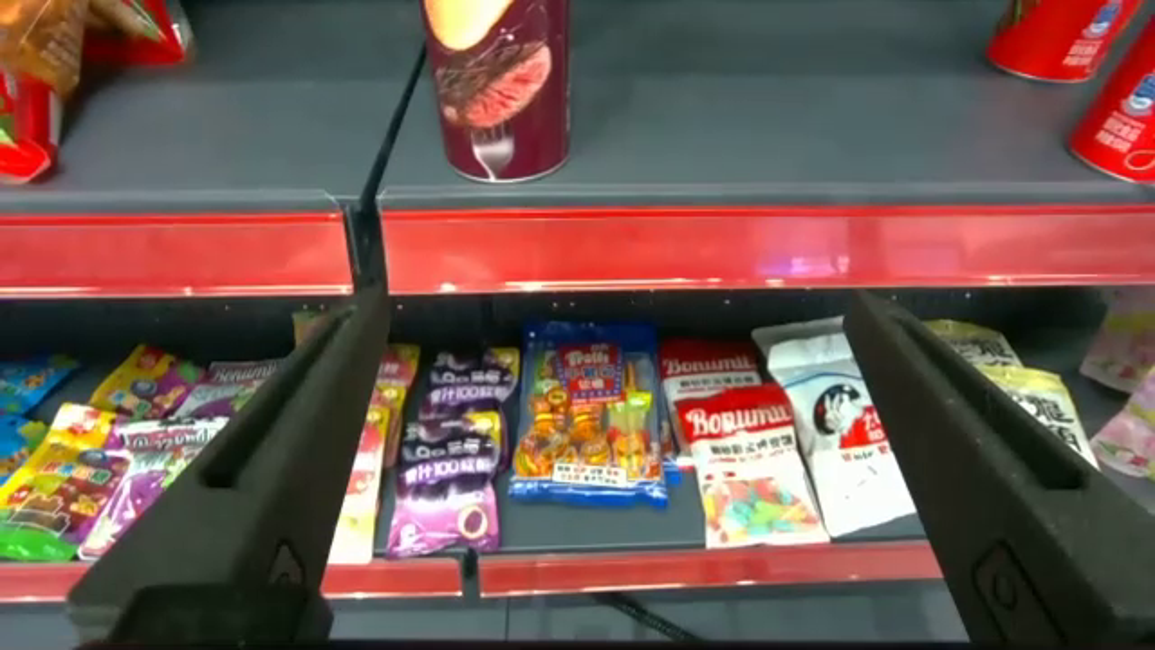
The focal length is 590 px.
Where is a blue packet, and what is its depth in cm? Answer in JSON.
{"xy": [587, 454], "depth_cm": 61.9}
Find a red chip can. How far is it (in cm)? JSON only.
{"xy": [1112, 138], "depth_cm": 29.8}
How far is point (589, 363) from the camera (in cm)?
68.9
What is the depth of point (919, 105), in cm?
35.7
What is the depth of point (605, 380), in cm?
67.5
